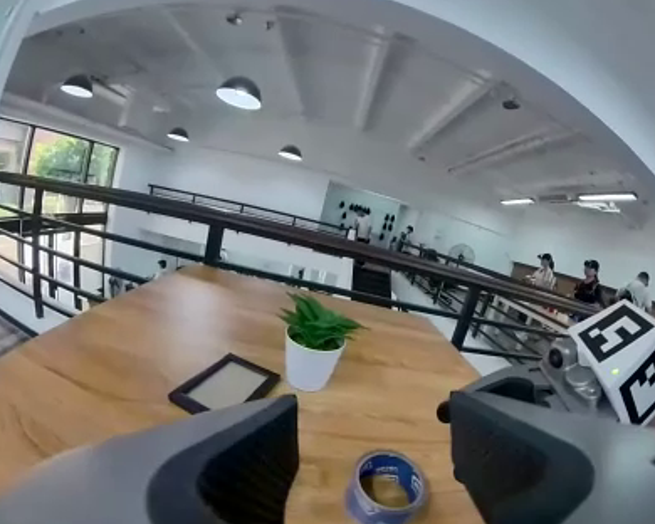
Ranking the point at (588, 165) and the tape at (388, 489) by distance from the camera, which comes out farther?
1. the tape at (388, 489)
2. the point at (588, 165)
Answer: 2.
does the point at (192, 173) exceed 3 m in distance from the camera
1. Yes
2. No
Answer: 1.
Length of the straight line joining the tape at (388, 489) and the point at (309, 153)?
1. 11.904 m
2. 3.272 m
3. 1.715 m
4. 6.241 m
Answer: 4.
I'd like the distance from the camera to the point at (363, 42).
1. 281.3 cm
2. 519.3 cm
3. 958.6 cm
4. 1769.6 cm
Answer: 1.
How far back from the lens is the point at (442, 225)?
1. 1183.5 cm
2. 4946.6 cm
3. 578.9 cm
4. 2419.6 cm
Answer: 3.
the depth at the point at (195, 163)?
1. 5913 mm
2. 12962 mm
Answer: 1.
